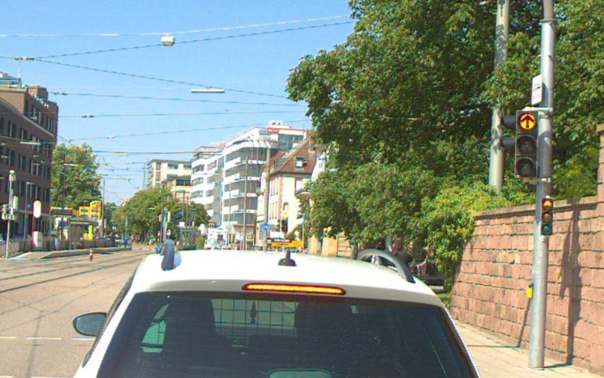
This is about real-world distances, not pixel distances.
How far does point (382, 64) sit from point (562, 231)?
9548 mm

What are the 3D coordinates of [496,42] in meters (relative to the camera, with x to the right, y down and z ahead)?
(4.14, -2.96, 24.70)

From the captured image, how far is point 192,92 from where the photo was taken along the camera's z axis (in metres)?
58.0

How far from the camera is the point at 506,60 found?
78.1 feet

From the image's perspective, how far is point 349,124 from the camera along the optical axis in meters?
29.7

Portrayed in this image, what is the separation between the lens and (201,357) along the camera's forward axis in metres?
3.60

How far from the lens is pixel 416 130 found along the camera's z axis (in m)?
29.2

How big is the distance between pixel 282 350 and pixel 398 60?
22.1m

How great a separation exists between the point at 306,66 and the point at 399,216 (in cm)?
1248

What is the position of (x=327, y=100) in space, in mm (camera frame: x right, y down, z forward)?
(627, -2070, 28202)

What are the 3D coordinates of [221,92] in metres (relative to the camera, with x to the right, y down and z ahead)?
(-4.11, -4.67, 58.25)

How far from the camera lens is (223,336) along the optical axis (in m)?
3.85

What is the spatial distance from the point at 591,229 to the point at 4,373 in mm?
7635

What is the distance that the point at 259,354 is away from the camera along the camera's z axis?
3.85 meters

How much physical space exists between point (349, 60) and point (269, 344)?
74.0ft

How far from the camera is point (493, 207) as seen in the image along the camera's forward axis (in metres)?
21.9

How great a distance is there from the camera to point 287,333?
3.61m
